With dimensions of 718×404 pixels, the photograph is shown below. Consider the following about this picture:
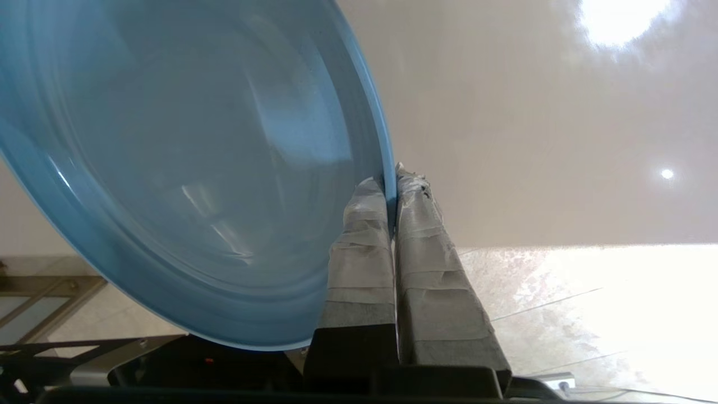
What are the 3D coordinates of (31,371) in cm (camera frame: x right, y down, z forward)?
(-43.8, 22.7, 48.2)

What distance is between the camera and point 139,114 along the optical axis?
18.2cm

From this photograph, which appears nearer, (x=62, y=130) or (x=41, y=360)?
(x=62, y=130)

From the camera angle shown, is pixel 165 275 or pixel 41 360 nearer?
pixel 165 275

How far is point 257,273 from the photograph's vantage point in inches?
7.71

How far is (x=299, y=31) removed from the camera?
0.137 m

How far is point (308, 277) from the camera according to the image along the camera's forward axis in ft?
0.602

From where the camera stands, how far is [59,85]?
169 mm

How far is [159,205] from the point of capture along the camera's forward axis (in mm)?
197

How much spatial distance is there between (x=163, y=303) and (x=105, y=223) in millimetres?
52

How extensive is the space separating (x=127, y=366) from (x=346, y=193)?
479mm

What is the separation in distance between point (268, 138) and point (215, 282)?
87mm

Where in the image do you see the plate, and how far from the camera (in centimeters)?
(185, 168), 19.1 centimeters

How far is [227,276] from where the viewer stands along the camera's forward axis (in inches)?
7.86

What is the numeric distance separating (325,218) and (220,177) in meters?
0.063

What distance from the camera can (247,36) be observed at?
15.0 cm

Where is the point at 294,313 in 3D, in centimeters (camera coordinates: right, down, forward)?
(-3.3, 5.7, 18.3)
